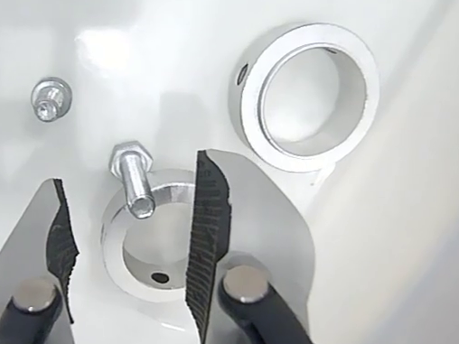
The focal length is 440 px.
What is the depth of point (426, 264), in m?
0.190
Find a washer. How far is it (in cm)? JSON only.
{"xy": [356, 105], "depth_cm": 14.9}
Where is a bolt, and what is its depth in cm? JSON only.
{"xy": [131, 161], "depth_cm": 14.8}
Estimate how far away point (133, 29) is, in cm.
13.7
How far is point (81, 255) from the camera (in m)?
0.165
